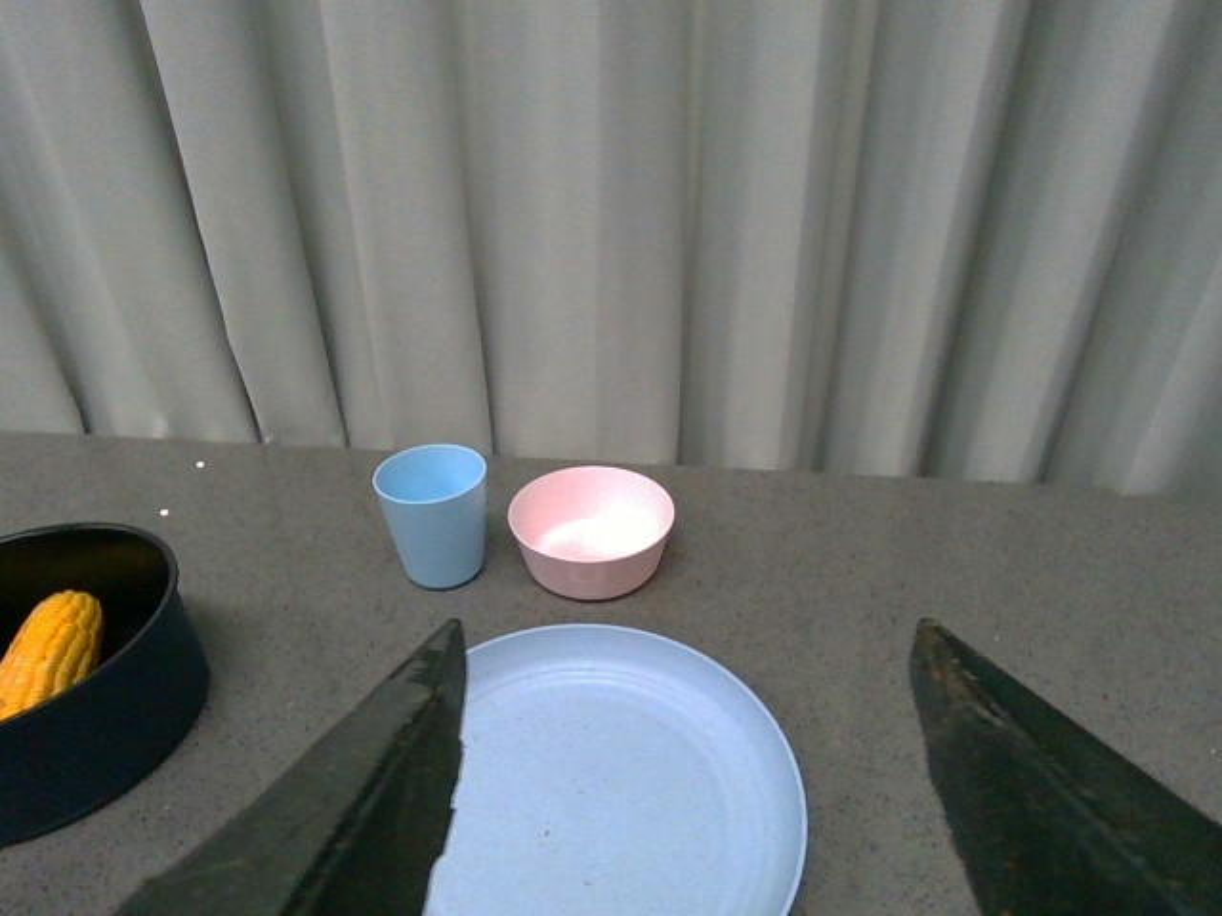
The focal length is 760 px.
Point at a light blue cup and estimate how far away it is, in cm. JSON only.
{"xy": [440, 506], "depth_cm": 50.4}
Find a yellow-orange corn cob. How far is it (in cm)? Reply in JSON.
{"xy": [52, 653], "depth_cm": 43.8}
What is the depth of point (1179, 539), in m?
0.596
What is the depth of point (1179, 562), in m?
0.571
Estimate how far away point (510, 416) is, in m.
0.719
